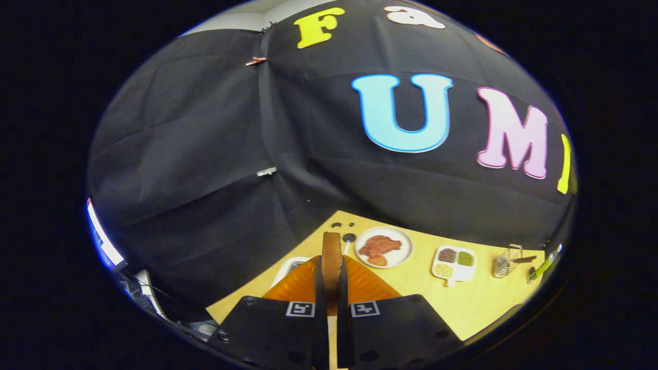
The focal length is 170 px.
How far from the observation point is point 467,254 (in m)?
0.386

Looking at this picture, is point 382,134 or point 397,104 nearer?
point 397,104

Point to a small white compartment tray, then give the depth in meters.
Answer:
(455, 276), 0.333 meters

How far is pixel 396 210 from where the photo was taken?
2.064ft

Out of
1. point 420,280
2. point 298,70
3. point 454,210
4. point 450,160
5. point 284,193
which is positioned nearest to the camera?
point 420,280

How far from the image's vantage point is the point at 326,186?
78.9 centimetres

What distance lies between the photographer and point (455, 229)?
49.9 centimetres

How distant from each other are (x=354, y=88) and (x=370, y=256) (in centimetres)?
63.0

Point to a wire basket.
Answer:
(505, 263)

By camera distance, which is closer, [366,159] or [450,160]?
[450,160]

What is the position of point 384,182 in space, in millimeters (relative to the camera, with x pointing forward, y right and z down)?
(599, 187, -41)

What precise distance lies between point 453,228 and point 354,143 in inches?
20.77

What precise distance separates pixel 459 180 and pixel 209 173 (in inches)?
36.14

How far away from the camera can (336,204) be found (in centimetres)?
81.3

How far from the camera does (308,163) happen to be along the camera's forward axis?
779 mm

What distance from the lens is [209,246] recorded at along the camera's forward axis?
56.7cm

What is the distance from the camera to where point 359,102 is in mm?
486

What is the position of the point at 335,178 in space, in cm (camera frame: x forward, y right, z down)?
(72.8, 0.9, -6.8)

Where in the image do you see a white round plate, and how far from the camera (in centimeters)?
(406, 242), 51.2 centimeters

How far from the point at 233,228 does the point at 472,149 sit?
3.241 feet

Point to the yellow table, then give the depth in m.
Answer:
(411,288), 0.358 m
